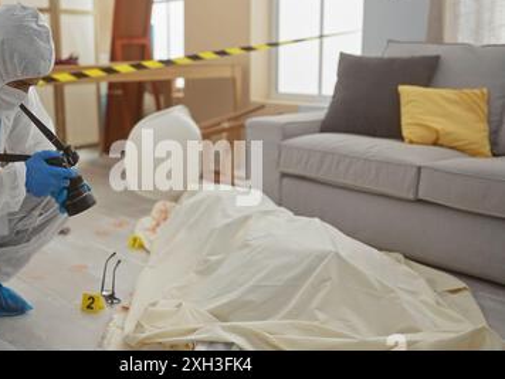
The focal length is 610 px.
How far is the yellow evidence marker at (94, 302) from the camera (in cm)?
209.6
